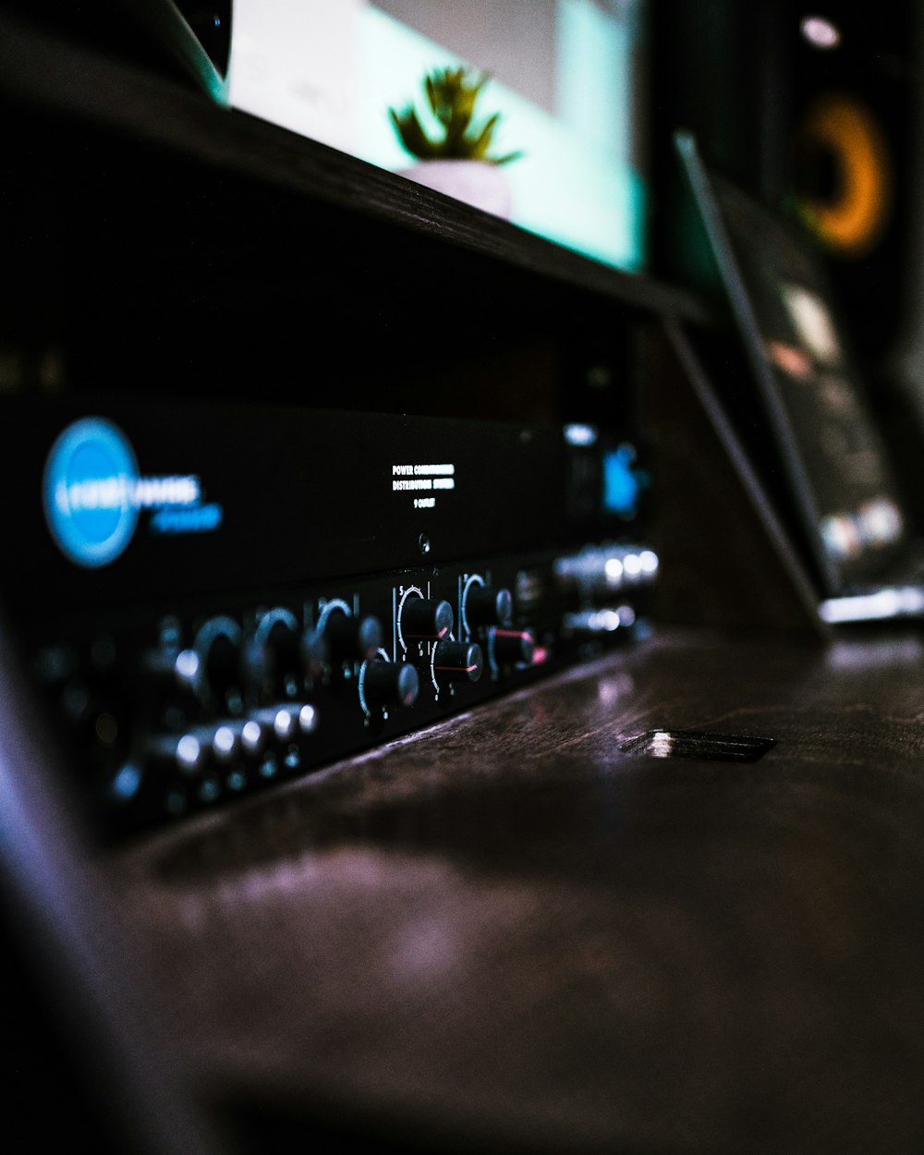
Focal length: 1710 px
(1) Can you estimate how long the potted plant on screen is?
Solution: 9.1 cm
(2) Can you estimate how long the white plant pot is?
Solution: 6.4 cm
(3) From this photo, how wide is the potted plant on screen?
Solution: 6.4 cm
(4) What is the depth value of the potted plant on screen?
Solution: 103.4 cm
